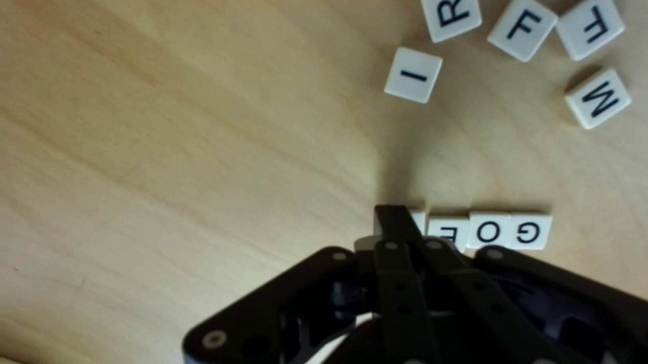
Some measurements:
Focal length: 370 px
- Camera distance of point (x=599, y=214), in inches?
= 6.8
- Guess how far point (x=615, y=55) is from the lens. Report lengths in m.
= 0.147
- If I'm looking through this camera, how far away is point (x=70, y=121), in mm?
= 169
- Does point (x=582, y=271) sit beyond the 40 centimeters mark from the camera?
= No.
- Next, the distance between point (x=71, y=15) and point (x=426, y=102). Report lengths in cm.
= 15.0
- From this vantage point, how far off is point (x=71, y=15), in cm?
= 15.1
